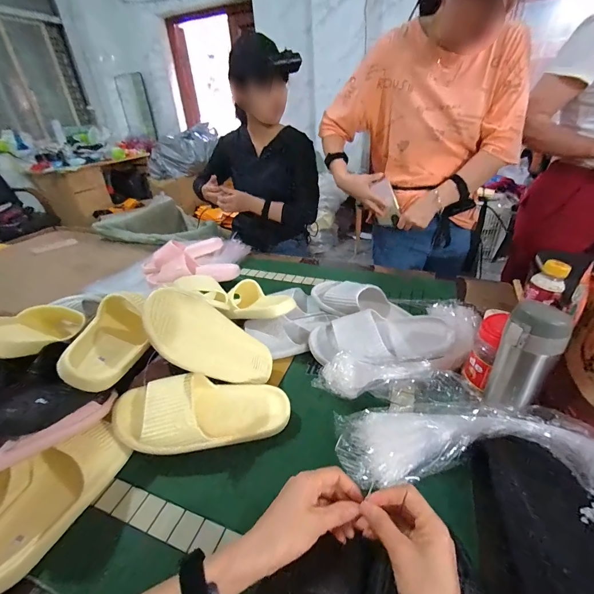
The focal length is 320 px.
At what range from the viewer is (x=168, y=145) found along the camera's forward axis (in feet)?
7.824

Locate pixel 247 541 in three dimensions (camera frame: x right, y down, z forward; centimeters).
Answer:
(-4.7, 23.1, 30.3)

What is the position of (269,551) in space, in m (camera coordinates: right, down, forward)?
(-0.025, 0.237, 0.298)

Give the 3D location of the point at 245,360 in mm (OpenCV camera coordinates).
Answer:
(-93, 114, 577)

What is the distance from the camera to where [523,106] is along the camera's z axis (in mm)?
760

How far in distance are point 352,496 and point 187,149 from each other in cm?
259.1

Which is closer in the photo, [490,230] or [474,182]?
[474,182]

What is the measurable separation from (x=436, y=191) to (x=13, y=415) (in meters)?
0.939

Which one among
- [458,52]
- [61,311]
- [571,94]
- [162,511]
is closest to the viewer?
[162,511]

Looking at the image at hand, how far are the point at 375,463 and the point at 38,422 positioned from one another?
18.44 inches

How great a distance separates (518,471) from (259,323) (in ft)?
1.620

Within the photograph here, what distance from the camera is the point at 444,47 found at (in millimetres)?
750

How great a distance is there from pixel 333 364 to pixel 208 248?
65.8 centimetres

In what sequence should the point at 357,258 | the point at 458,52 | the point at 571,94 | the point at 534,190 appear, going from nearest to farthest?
the point at 458,52 → the point at 571,94 → the point at 534,190 → the point at 357,258

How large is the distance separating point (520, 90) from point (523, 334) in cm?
68.8

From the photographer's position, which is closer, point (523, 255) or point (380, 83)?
point (380, 83)

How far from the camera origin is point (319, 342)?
651 mm

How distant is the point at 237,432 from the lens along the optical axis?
494 millimetres

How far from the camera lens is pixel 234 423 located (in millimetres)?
500

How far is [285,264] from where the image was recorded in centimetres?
108.4

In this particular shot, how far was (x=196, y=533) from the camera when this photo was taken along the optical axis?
0.404 meters

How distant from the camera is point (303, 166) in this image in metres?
1.185

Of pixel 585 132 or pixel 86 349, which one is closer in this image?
pixel 86 349
